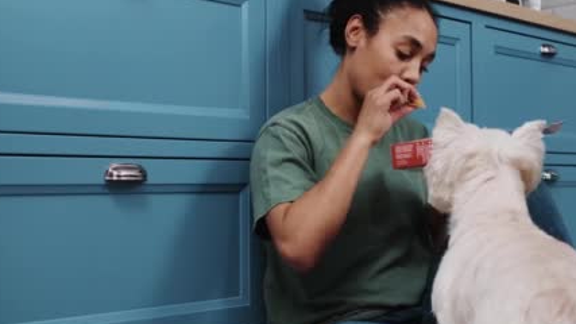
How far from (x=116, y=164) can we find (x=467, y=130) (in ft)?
2.15

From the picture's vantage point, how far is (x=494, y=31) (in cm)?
219

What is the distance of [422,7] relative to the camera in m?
1.46

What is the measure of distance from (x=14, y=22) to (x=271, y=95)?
1.85ft

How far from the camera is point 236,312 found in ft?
5.09

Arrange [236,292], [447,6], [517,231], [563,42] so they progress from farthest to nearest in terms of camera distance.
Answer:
[563,42], [447,6], [236,292], [517,231]

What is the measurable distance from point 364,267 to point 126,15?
653 millimetres

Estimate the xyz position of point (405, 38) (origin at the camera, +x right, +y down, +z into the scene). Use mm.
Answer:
(223, -235, 1407)

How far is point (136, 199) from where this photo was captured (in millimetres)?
1420

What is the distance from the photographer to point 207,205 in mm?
1520

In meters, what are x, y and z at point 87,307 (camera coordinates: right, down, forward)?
(-0.37, 0.26, 1.36)

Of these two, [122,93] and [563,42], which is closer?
[122,93]

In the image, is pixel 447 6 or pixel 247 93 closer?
pixel 247 93

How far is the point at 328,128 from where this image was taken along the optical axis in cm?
142

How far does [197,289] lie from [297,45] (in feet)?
1.92

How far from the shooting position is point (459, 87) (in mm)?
2075

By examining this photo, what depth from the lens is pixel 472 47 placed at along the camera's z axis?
211cm

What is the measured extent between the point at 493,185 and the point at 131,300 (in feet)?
2.38

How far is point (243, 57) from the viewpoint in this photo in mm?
1588

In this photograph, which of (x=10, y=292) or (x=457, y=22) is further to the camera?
(x=457, y=22)

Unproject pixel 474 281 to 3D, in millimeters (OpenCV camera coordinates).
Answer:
(236, 151, 934)

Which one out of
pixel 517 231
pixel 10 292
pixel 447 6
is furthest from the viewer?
pixel 447 6

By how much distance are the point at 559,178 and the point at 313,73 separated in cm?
112
